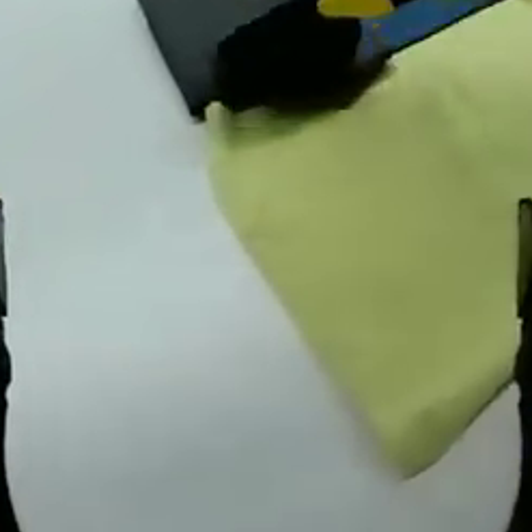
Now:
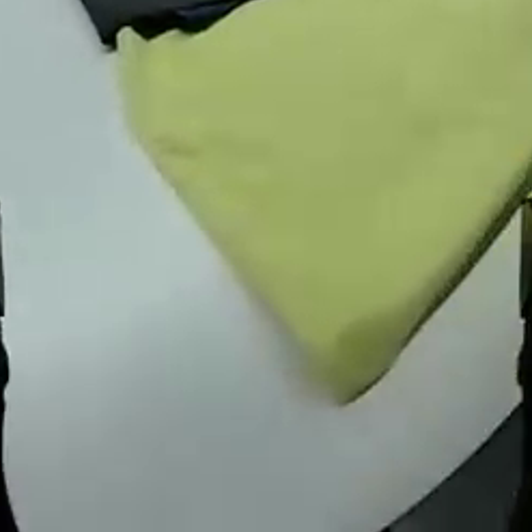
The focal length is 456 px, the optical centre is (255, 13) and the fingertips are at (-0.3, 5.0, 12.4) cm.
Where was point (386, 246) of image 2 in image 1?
[457, 331]
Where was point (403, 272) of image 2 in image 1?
[468, 356]
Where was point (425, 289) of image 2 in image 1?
[488, 374]
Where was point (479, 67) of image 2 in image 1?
out of view
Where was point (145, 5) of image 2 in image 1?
[233, 77]
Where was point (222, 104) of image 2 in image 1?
[309, 185]
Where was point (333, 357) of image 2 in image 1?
[398, 431]
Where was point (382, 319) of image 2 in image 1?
[446, 400]
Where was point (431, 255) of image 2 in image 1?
[496, 340]
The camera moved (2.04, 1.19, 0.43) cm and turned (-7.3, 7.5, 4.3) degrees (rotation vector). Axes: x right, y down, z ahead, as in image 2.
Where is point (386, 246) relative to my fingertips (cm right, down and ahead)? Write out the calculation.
In image 1: (457, 331)
Lens distortion: too large to triangulate
Depth ≈ 16.7 cm
Right of the camera ≈ 5.5 cm
Down from the camera ≈ 9.7 cm
Offset = (right, down, depth) − fingertips = (5.5, 9.7, 16.7) − (-0.3, 5.0, 12.4) = (5.8, 4.7, 4.3) cm
If I closed now, would that point be between the fingertips? no
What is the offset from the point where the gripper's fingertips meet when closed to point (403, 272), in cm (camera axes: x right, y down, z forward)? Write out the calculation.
In image 1: (468, 356)
Lens distortion: too large to triangulate
Depth ≈ 15.5 cm
Right of the camera ≈ 6.0 cm
Down from the camera ≈ 10.4 cm
Offset = (right, down, depth) − fingertips = (6.0, 10.4, 15.5) − (-0.3, 5.0, 12.4) = (6.3, 5.4, 3.1) cm
If I closed now, would that point be between the fingertips? no
